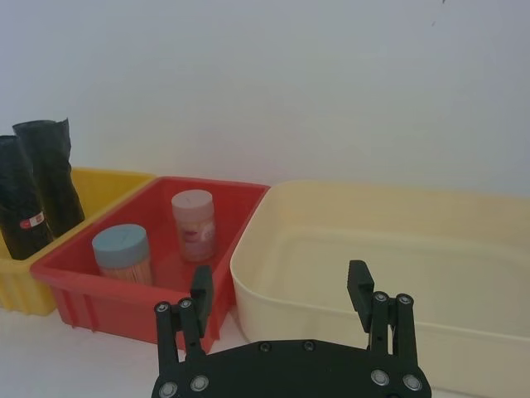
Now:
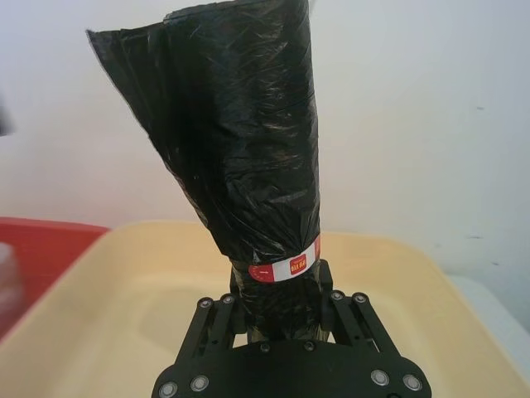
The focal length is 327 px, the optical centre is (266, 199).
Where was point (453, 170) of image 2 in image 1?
out of view
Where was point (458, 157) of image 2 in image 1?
out of view
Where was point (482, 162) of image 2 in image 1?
out of view
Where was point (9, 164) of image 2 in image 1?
[148, 138]
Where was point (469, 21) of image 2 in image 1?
out of view
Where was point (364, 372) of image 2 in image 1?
on the gripper
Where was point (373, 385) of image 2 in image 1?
on the gripper
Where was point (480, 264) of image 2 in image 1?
out of view
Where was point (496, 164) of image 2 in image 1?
out of view
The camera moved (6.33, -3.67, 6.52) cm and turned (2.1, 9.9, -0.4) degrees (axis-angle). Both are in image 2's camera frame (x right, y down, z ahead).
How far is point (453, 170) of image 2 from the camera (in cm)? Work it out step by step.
In image 1: out of view, so can't triangulate
Depth ≈ 39.1 cm
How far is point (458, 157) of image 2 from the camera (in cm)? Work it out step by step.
In image 1: out of view, so can't triangulate
Depth ≈ 38.2 cm
